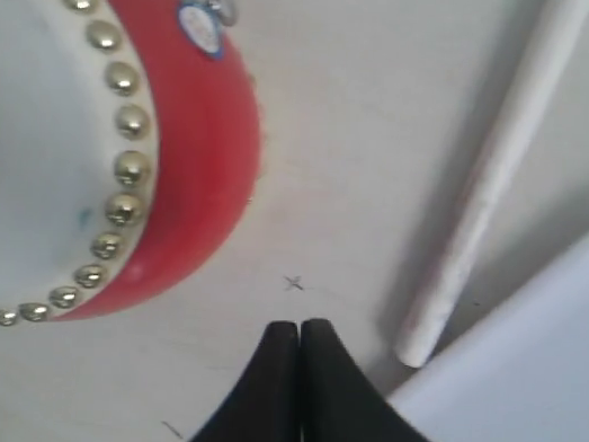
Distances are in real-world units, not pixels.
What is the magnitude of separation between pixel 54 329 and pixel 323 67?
197 mm

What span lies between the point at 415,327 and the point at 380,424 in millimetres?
161

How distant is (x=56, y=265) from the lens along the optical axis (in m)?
0.16

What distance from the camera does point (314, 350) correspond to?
0.10 m

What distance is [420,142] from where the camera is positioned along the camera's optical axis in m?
0.22

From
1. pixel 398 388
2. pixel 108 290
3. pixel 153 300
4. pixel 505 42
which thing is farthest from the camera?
pixel 153 300

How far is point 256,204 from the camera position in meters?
0.25

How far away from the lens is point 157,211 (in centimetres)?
16.3

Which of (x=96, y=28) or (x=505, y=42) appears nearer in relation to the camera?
(x=96, y=28)

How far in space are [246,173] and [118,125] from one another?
0.07 meters

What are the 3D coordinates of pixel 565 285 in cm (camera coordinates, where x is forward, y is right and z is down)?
(20.8, 10.0, 2.4)

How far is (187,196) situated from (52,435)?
213 mm

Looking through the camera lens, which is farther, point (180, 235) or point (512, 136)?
point (512, 136)

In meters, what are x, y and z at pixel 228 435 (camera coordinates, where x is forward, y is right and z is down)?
(0.076, -0.009, 0.029)

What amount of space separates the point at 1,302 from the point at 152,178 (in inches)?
2.44

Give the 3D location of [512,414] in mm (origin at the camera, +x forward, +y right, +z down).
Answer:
(224, 86, 76)

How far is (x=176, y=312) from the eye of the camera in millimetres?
271

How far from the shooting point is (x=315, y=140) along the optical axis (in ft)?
0.77

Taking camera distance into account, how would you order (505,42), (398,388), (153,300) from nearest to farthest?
(505,42), (398,388), (153,300)

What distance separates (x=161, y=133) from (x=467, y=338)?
0.14m

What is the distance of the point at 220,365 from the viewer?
268 millimetres

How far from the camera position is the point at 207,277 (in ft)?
0.86

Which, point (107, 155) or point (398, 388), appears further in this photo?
point (398, 388)
